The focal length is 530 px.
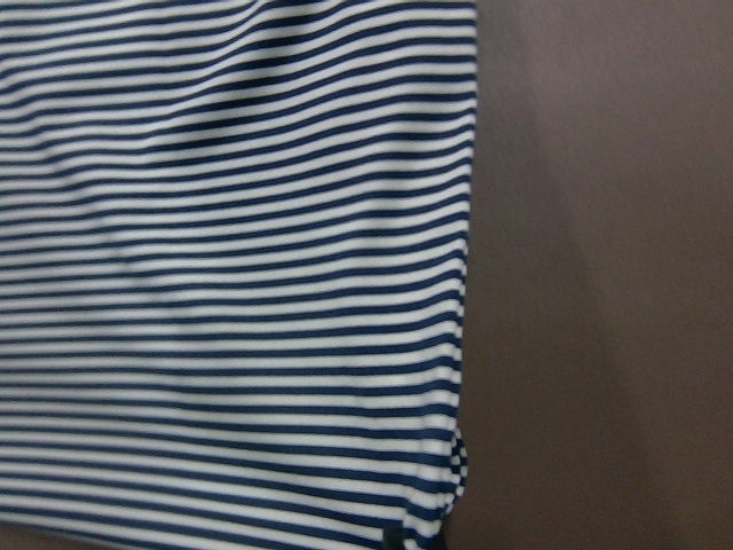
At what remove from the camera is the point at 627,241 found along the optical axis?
0.669 feet

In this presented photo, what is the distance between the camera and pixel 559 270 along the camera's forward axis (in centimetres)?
20.8

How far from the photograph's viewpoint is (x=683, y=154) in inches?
7.99

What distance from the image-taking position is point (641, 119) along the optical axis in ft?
0.676

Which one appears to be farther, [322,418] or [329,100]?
[329,100]

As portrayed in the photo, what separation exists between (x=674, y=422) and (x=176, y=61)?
0.266m

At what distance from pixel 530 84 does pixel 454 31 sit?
3.9 centimetres

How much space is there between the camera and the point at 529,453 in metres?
0.206

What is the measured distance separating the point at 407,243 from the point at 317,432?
83 mm

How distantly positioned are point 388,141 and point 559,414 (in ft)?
0.422

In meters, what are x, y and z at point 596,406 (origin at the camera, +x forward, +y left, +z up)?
(0.202, -0.087, -0.051)

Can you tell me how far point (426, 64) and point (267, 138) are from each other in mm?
78

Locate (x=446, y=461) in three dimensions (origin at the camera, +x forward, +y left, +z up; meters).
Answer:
(0.189, -0.028, -0.067)

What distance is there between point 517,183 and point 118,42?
20.4 centimetres

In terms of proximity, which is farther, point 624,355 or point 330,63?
point 330,63

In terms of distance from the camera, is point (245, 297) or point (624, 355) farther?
point (245, 297)

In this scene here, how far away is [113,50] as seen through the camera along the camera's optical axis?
26.0cm

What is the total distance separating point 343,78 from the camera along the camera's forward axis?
23.6cm

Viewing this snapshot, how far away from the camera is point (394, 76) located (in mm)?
225

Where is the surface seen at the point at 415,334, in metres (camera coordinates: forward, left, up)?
(0.204, -0.018, -0.023)

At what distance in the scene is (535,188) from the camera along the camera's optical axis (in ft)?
0.694
